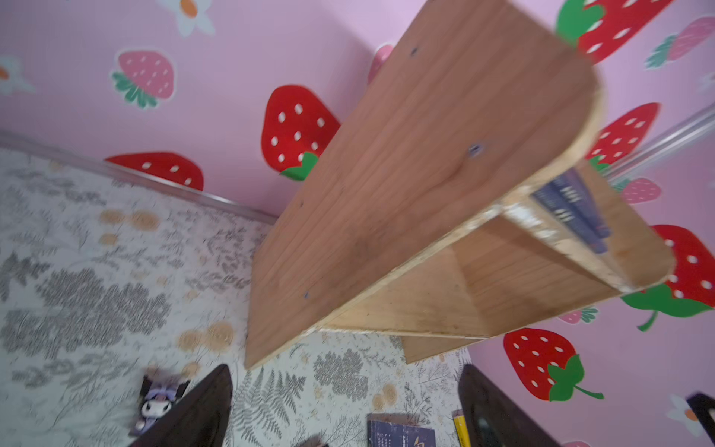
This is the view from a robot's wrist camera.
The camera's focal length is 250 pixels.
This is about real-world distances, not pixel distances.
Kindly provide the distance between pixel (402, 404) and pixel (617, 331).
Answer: 536 millimetres.
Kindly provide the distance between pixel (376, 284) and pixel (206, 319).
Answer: 330 millimetres.
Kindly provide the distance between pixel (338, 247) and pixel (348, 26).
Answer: 300 millimetres.
